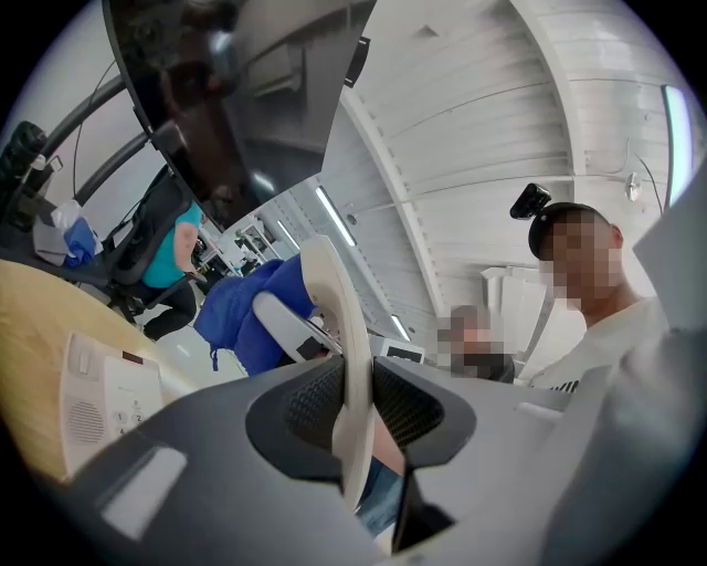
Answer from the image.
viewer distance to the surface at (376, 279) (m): 4.11
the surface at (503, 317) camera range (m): 1.83
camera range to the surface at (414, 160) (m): 1.62
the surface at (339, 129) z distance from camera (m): 1.89
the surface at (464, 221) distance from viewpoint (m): 1.73
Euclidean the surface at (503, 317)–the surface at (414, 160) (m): 2.35
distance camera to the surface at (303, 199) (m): 3.73
